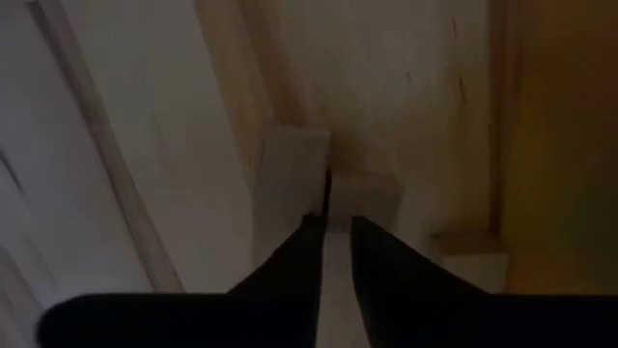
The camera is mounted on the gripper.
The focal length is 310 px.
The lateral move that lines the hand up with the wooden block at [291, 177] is 0.017 metres to the left.
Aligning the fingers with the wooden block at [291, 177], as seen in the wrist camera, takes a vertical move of 0.018 metres up.
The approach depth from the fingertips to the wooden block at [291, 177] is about 0.006 metres.
